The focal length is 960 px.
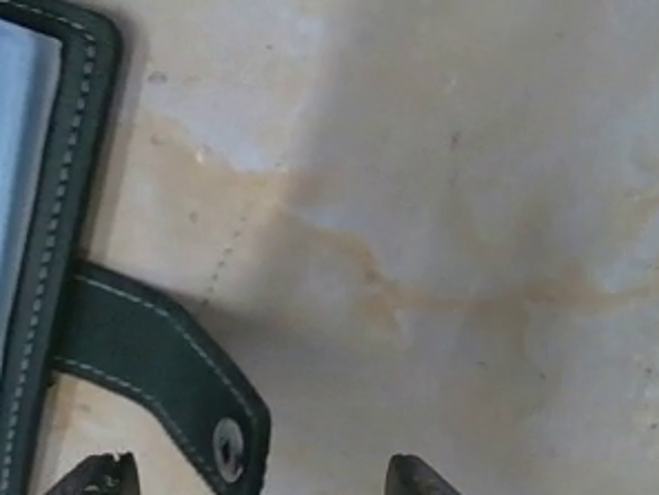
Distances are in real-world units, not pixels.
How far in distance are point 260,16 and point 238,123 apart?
0.055 feet

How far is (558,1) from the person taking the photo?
143mm

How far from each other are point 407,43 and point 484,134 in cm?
1.8

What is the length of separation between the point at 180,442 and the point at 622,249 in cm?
8.0

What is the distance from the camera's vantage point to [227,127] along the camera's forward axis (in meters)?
0.157

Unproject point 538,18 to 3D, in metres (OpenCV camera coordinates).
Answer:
(0.030, -0.033, 0.144)

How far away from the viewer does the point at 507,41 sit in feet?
0.478

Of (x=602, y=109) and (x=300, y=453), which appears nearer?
(x=602, y=109)

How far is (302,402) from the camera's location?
165 millimetres

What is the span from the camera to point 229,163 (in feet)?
0.518

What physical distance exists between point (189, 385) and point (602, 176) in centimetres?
7.3

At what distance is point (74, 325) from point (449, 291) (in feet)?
0.216

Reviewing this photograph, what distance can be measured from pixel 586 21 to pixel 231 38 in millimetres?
53

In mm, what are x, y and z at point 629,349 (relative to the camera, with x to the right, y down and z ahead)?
(47, 16, 152)

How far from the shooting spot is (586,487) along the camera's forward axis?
159mm

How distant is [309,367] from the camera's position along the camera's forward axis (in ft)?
0.537

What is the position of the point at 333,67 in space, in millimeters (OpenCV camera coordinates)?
(0, -27, 151)

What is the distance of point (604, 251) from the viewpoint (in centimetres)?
15.0

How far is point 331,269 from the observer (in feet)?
0.521
